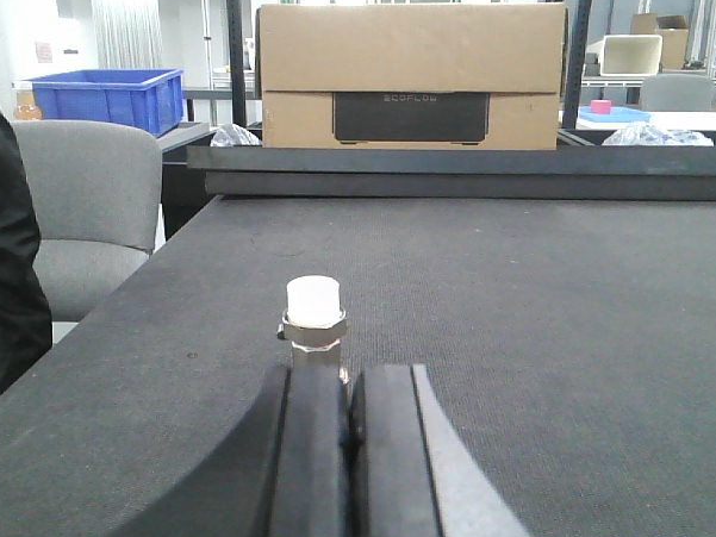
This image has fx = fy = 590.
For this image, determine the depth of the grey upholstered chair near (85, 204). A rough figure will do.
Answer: 1.10 metres
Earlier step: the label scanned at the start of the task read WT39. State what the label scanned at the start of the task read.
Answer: The label read WT39.
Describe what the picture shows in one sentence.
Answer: A small white-topped cylindrical object with a metal collar stands on a dark grey surface in front of the gripper, with a large cardboard box, a blue crate and grey chairs in the background.
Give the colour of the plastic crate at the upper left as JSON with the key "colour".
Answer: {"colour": "blue"}
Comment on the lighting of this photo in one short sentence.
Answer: The scene is brightly and evenly lit, with a very bright background at the upper left.
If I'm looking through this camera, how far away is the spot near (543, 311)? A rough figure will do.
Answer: 0.56 metres
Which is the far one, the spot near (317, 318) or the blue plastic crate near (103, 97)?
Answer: the blue plastic crate
